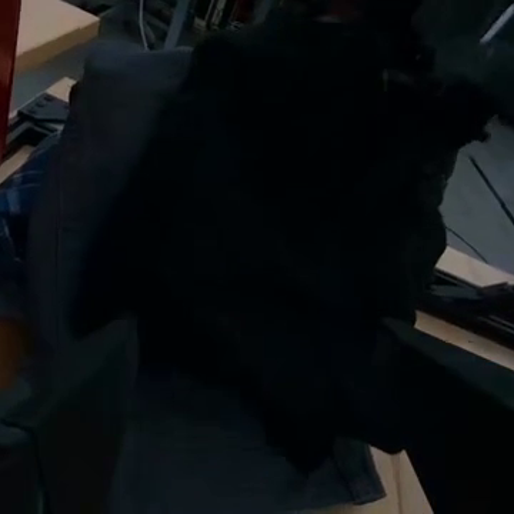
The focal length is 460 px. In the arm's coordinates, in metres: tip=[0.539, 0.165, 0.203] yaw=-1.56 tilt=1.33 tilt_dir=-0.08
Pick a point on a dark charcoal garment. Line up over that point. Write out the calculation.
Dark charcoal garment: pixel (269, 244)
Where the gripper would land: below the image
Error right in the image ≈ 0.031 m
Error up in the image ≈ 0.120 m
Image right, in the arm's axes = (cos(yaw), sin(yaw)) = (cos(-1.56), sin(-1.56)) = (0.011, -1.000)
Image up, in the arm's axes = (-sin(yaw), cos(yaw)) = (1.000, 0.011)
Move = error right × image right + error up × image up = 0.031 × (0.011, -1.000) + 0.120 × (1.000, 0.011) = (0.120, -0.030) m
Goal = tip + move = (0.539, 0.165) + (0.120, -0.030) = (0.659, 0.135) m
Length of the move = √(0.120² + (-0.030)²) = 0.124 m
Lined up before the move (within 0.02 m)? 0.124 ≥ 0.02, so no
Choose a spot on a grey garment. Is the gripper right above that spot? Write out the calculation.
Grey garment: pixel (203, 466)
Where the gripper would land: below the image
Error right in the image ≈ 0.035 m
Error up in the image ≈ 0.061 m
Image right, in the arm's axes = (cos(yaw), sin(yaw)) = (cos(-1.56), sin(-1.56)) = (0.011, -1.000)
Image up, in the arm's axes = (-sin(yaw), cos(yaw)) = (1.000, 0.011)
Move = error right × image right + error up × image up = 0.035 × (0.011, -1.000) + 0.061 × (1.000, 0.011) = (0.061, -0.034) m
Goal = tip + move = (0.539, 0.165) + (0.061, -0.034) = (0.600, 0.131) m
Length of the move = √(0.061² + (-0.034)²) = 0.070 m
Lined up (within 0.02 m)? 0.070 ≥ 0.02, so no
